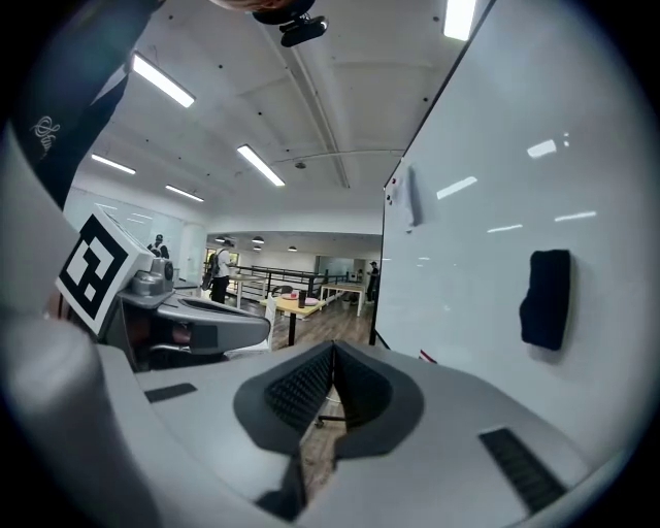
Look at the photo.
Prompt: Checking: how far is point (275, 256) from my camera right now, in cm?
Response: 454.6 cm

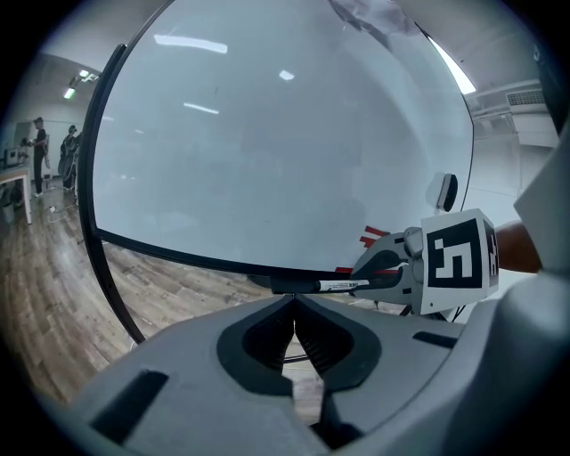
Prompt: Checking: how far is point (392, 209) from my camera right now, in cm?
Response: 23.3 cm

